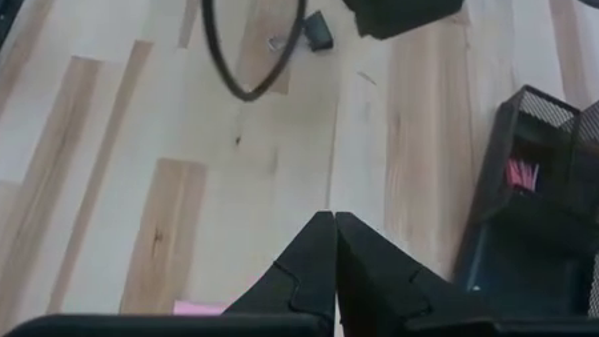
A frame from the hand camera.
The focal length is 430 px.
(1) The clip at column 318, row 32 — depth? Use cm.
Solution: It's about 37.9cm away.
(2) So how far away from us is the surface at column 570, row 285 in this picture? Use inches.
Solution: 13.4in.
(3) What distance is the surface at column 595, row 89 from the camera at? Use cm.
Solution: 42.3cm or so.
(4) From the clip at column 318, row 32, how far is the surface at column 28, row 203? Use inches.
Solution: Somewhere around 10.4in.
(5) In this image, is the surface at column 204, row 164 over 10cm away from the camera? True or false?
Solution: True
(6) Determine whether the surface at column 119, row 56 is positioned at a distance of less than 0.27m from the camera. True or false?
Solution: False
